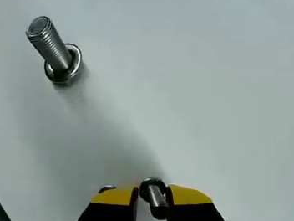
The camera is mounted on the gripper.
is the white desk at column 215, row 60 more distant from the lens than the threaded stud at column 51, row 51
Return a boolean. True
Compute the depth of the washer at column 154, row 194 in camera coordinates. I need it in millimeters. 108 millimeters or so.
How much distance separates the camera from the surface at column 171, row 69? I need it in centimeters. Looks like 16.1 centimeters.
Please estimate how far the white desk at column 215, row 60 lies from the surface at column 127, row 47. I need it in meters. 0.091 meters or so.
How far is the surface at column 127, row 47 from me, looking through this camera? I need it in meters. It's about 0.164 meters away.
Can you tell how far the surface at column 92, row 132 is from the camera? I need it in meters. 0.142 meters, roughly.
